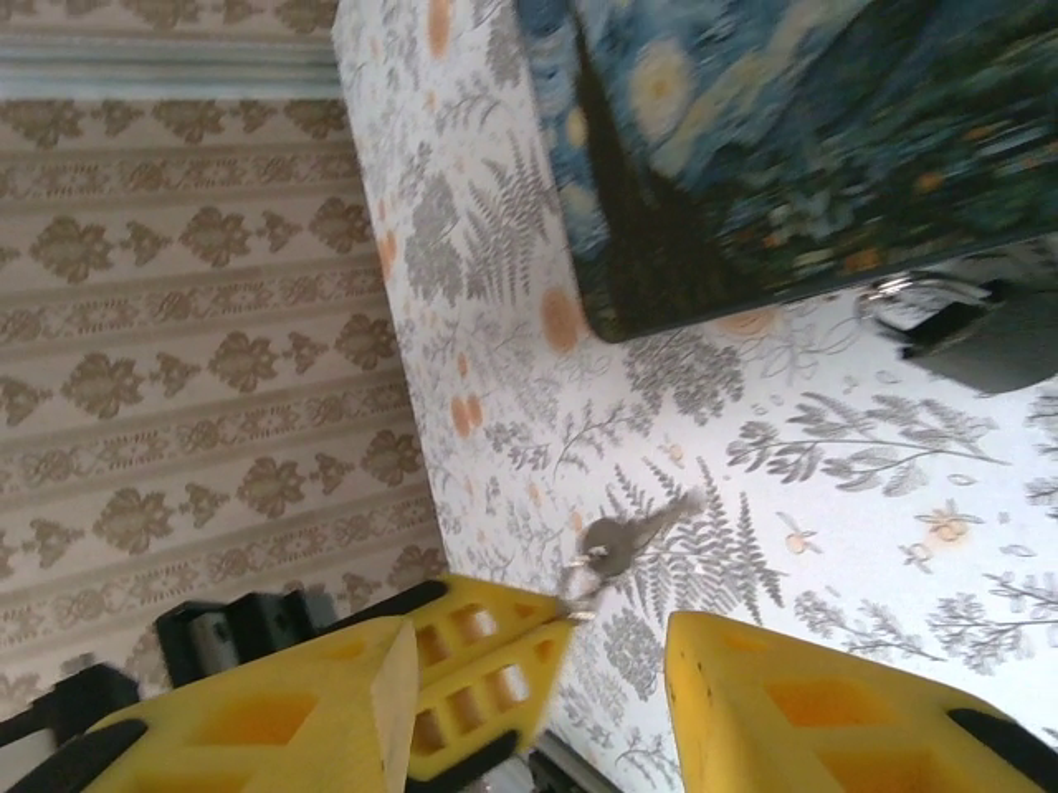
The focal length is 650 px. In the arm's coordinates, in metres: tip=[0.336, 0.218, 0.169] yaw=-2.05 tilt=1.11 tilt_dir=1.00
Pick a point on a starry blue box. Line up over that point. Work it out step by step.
Starry blue box: pixel (744, 149)
Going straight down, the gripper lands: right of the picture
Gap right in the picture ~ -0.049 m
Gap up in the picture ~ 0.066 m
Picture right, in the arm's axes = (cos(yaw), sin(yaw)) = (cos(-2.05), sin(-2.05)) = (-0.461, -0.887)
Picture up, in the arm's axes = (-sin(yaw), cos(yaw)) = (0.887, -0.461)
Move = gap right * picture right + gap up * picture up = -0.049 * (-0.461, -0.887) + 0.066 * (0.887, -0.461) = (0.081, 0.013) m
Goal = tip + move = (0.336, 0.218) + (0.081, 0.013) = (0.417, 0.231) m
Distance to move = sqrt(0.081**2 + 0.013**2) = 0.082 m
Lined up to begin with (within 0.02 m)? 0.082 >= 0.02, so no
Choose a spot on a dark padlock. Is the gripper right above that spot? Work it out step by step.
Dark padlock: pixel (994, 339)
Going straight down, the gripper lands: right of the picture
Gap right in the picture ~ -0.016 m
Gap up in the picture ~ 0.023 m
Picture right, in the arm's axes = (cos(yaw), sin(yaw)) = (cos(-2.05), sin(-2.05)) = (-0.461, -0.887)
Picture up, in the arm's axes = (-sin(yaw), cos(yaw)) = (0.887, -0.461)
Move = gap right * picture right + gap up * picture up = -0.016 * (-0.461, -0.887) + 0.023 * (0.887, -0.461) = (0.028, 0.004) m
Goal = tip + move = (0.336, 0.218) + (0.028, 0.004) = (0.364, 0.222) m
Distance to move = sqrt(0.028**2 + 0.004**2) = 0.028 m
Lined up (within 0.02 m)? 0.028 >= 0.02, so no
